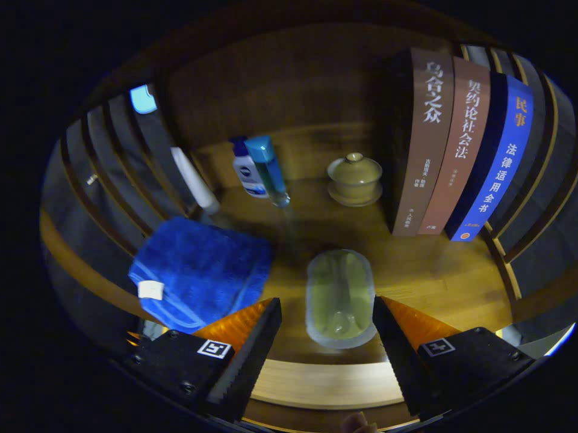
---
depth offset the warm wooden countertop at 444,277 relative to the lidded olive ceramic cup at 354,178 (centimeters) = -8.8
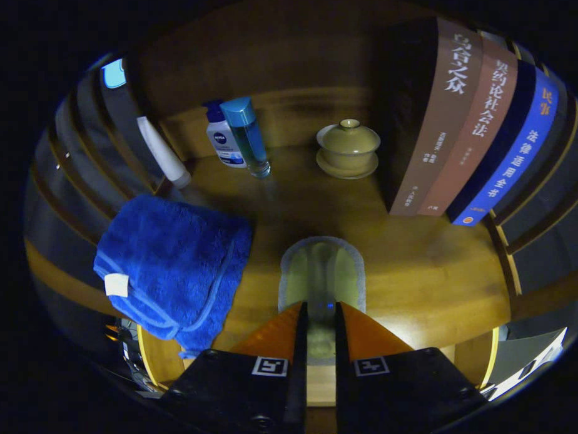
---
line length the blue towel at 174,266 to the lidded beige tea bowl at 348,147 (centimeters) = 24.2
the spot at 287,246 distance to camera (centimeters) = 23.1
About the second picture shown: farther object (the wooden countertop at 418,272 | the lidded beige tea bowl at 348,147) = lidded beige tea bowl
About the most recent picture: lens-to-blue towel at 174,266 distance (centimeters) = 17.2
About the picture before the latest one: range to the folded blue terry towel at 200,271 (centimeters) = 20.8
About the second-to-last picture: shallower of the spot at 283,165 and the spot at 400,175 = spot at 400,175
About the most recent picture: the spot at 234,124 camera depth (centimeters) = 21.8
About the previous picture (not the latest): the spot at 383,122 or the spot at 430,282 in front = spot at 430,282
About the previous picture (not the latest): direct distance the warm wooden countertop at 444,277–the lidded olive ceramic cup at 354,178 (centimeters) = 19.8
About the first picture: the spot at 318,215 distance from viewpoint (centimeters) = 31.1
